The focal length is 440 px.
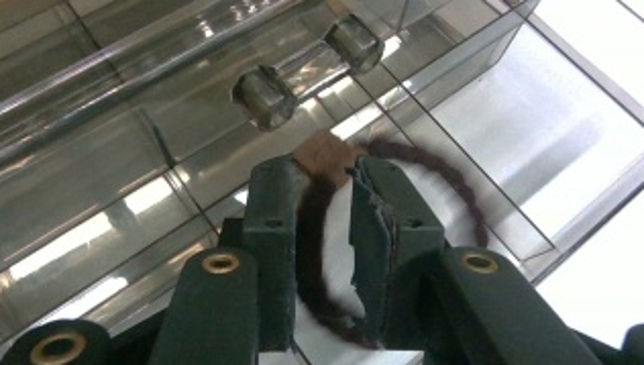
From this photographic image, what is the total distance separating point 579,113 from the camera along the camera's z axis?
207mm

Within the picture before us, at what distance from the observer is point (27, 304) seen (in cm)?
15.4

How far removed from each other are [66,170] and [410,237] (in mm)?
64

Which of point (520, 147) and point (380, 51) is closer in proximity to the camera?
point (380, 51)

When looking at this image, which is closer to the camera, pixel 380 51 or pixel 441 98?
pixel 380 51

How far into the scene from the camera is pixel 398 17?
4.64 inches

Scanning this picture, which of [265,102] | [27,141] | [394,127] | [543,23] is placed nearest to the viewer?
[27,141]

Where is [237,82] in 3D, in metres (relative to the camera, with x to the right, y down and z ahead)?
(-0.018, -0.022, 0.094)

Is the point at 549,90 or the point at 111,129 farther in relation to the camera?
the point at 549,90

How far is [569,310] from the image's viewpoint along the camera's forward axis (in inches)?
6.72

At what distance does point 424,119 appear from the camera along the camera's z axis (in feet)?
0.654

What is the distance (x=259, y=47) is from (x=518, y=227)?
0.137 metres

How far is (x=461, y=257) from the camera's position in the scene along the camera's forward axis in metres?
0.074

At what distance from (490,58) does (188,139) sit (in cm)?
15.5

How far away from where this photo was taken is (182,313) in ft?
0.195

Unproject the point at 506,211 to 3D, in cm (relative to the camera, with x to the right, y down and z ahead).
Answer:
(7.3, 1.1, 18.5)

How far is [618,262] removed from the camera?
0.590 feet

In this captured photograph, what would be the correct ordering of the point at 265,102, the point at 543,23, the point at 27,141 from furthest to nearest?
the point at 543,23 > the point at 265,102 > the point at 27,141

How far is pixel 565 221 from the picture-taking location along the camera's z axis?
0.185 m

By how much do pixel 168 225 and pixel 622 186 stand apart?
7.35 inches

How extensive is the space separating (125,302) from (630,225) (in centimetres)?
19.9

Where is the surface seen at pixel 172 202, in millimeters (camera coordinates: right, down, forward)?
(-61, 8, 175)

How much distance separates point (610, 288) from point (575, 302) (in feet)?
0.050
